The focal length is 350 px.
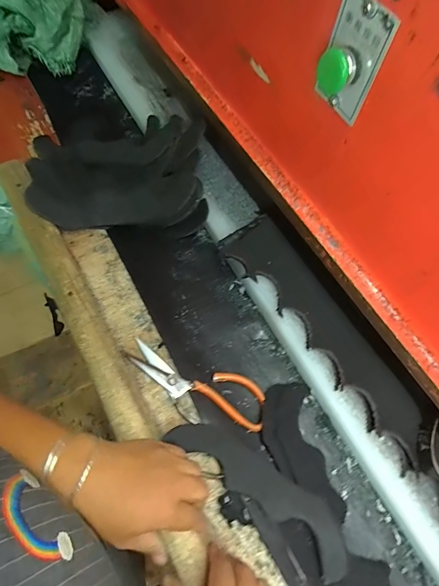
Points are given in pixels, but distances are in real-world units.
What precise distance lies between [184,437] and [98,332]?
6.40 inches

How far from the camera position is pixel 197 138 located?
0.558 meters

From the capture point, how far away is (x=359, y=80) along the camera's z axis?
309mm

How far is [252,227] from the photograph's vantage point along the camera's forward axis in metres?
0.510

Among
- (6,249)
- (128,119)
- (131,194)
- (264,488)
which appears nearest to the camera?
(264,488)

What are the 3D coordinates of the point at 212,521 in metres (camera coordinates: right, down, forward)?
(-0.007, 0.250, 0.379)

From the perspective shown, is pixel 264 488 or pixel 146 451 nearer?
pixel 146 451

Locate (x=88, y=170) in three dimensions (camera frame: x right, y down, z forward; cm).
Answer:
(-20.7, -19.4, 56.3)

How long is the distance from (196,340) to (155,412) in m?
0.105

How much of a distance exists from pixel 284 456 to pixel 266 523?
7.3cm

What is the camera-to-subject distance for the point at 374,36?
280 millimetres

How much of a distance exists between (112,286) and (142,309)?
5.6cm

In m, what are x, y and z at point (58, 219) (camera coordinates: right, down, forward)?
(-0.241, -0.110, 0.530)

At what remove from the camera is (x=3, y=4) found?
21.88 inches

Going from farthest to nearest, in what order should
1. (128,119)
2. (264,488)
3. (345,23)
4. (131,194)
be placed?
1. (128,119)
2. (131,194)
3. (264,488)
4. (345,23)

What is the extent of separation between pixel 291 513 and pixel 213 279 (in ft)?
1.023

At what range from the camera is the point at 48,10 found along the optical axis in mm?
577

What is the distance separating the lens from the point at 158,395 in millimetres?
431

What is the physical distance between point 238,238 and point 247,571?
0.384 m

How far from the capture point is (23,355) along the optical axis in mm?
1233

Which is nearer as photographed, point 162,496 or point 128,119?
point 162,496

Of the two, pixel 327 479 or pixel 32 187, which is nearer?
pixel 327 479

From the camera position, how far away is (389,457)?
15.63 inches
